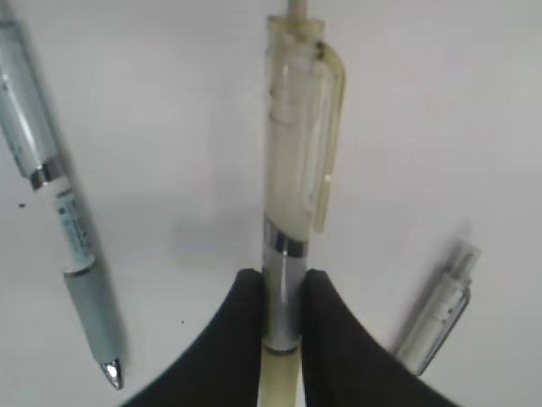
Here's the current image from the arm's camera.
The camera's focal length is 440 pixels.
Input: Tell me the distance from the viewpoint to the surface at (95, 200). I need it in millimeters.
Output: 158 millimeters, roughly.
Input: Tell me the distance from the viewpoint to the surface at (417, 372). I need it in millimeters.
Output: 179 millimeters, roughly.
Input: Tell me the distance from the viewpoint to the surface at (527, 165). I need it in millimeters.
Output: 157 millimeters, roughly.
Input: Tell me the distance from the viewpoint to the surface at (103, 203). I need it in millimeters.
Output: 159 millimeters, roughly.
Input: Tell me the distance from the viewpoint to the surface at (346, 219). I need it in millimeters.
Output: 163 millimeters, roughly.
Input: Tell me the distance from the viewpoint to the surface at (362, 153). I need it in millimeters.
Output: 154 millimeters, roughly.
